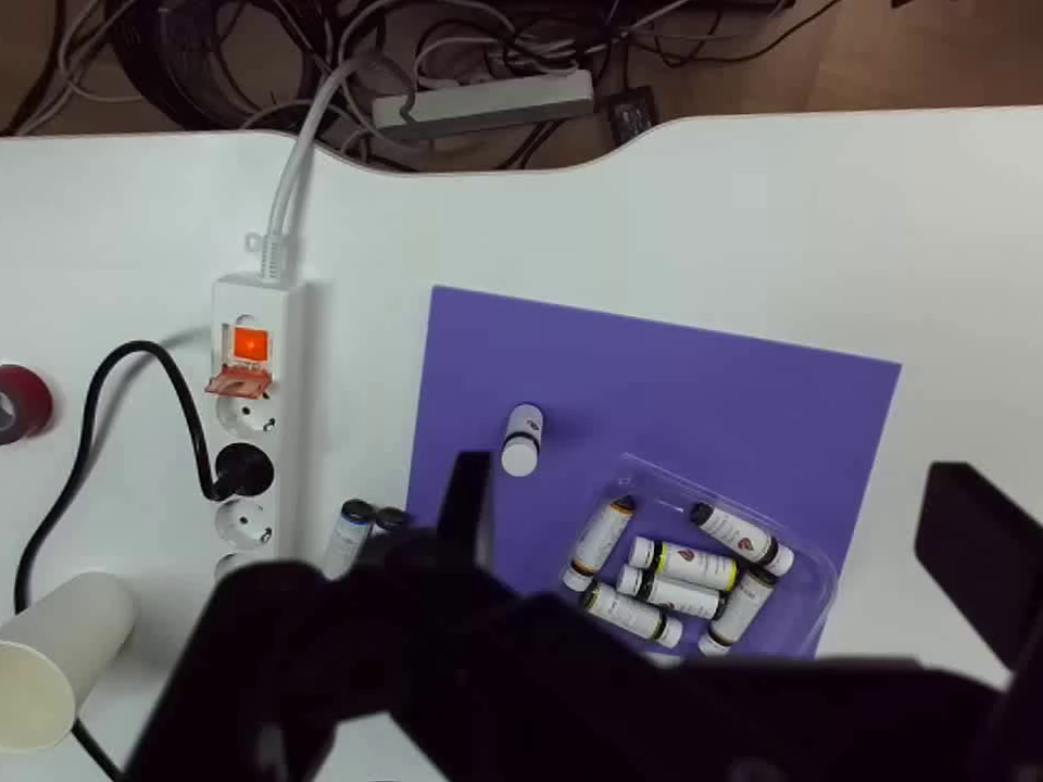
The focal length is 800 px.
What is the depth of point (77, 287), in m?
0.54
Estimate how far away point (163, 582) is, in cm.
60.9
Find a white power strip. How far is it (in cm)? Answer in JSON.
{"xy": [537, 99], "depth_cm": 125.7}
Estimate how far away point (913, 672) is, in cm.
9.7
